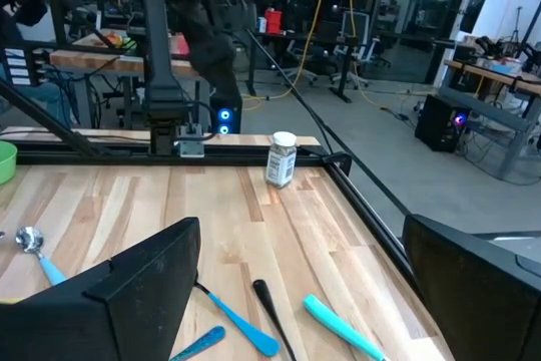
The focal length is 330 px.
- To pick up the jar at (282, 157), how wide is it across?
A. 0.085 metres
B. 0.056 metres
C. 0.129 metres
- B
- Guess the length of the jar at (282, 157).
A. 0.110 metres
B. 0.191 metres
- A
